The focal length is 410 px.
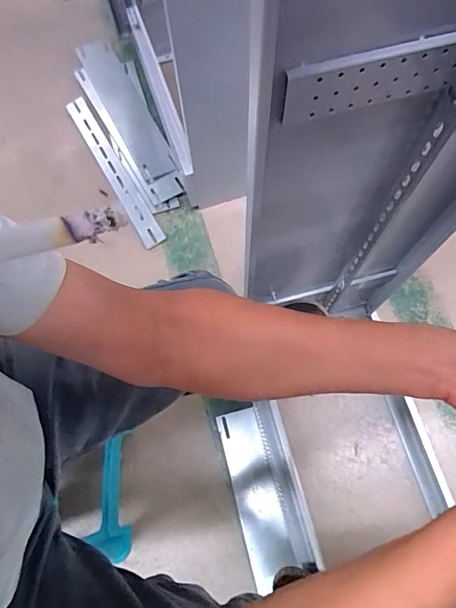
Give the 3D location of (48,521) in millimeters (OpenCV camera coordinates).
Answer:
(-239, 289, 540)

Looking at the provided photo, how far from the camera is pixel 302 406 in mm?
1074

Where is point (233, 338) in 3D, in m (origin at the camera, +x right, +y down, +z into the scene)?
(0.005, 0.030, 0.354)

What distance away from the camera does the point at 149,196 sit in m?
1.308

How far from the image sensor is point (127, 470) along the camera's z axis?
105.9 cm

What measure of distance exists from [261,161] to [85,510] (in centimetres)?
94.5

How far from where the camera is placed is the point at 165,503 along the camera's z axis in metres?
1.035

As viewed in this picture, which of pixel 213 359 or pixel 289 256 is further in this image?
pixel 289 256

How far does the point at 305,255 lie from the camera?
0.719 meters

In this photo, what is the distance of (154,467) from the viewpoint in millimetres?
1065

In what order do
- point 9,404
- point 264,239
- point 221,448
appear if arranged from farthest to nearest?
point 221,448 → point 264,239 → point 9,404

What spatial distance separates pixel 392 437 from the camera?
3.481ft

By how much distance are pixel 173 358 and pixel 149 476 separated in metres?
0.824

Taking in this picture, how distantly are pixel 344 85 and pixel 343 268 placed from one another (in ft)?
1.512

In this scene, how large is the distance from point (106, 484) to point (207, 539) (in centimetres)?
28.5

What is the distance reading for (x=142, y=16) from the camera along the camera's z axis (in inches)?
48.97

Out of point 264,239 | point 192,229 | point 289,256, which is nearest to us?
point 264,239

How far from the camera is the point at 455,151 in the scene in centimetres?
58.1

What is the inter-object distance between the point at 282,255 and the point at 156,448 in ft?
2.209

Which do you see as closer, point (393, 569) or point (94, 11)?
point (393, 569)

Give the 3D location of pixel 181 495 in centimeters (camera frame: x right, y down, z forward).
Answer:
(-11.8, 49.1, 104.0)

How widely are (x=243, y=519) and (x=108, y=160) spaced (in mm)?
1156

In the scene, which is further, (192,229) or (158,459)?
(192,229)
